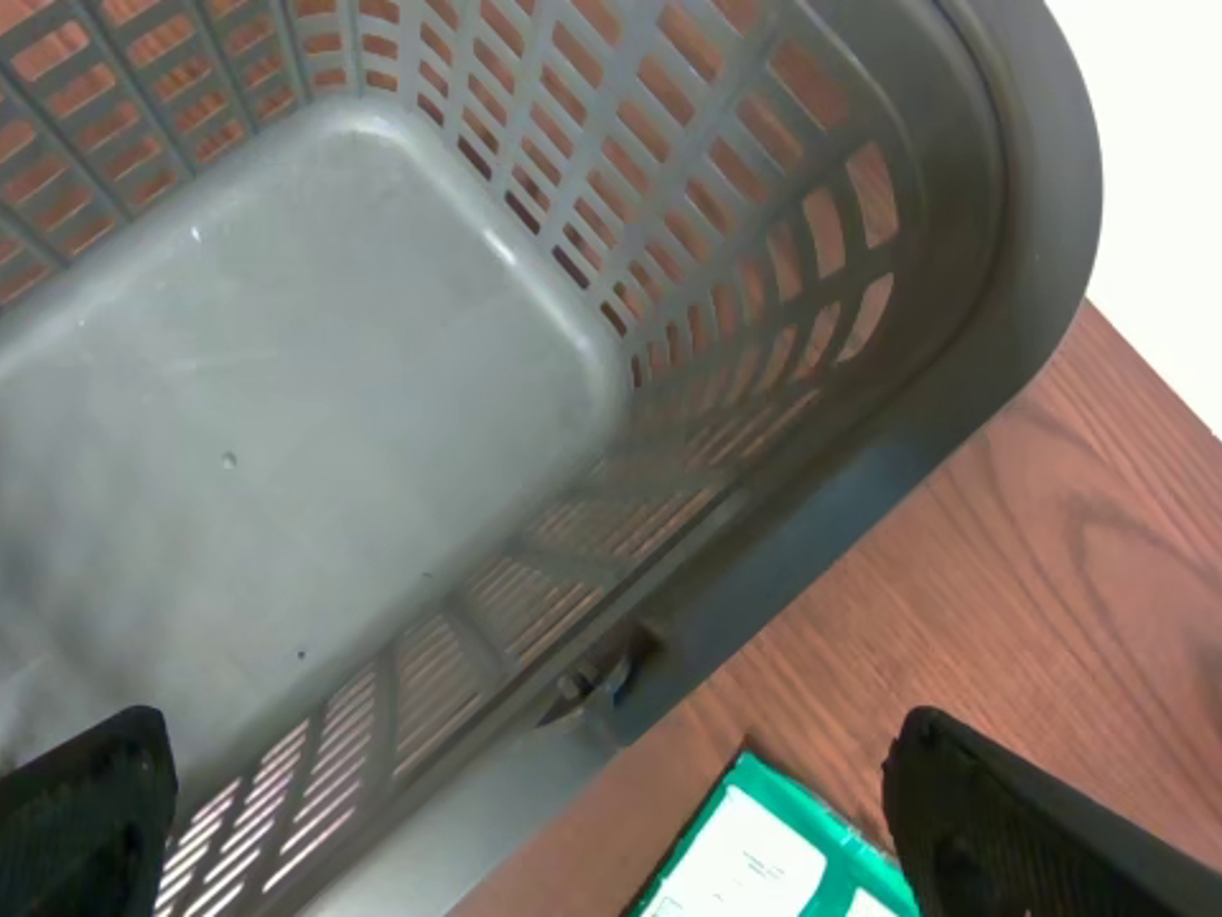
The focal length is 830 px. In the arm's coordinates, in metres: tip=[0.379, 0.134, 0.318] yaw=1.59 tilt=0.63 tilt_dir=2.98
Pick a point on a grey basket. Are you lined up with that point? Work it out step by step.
Grey basket: pixel (548, 271)
Where the gripper would land, going straight down: (440, 633)
Error right in the image ≈ 0.050 m
Error up in the image ≈ 0.183 m
Image right, in the arm's axes = (cos(yaw), sin(yaw)) = (cos(1.59), sin(1.59)) = (-0.019, 1.000)
Image up, in the arm's axes = (-sin(yaw), cos(yaw)) = (-1.000, -0.019)
Move = error right × image right + error up × image up = 0.050 × (-0.019, 1.000) + 0.183 × (-1.000, -0.019) = (-0.184, 0.047) m
Target = tip + move = (0.379, 0.134) + (-0.184, 0.047) = (0.195, 0.181) m
Distance to move = √((-0.184)² + 0.047²) = 0.190 m
Lined up (within 0.02 m)? 0.190 ≥ 0.02, so no
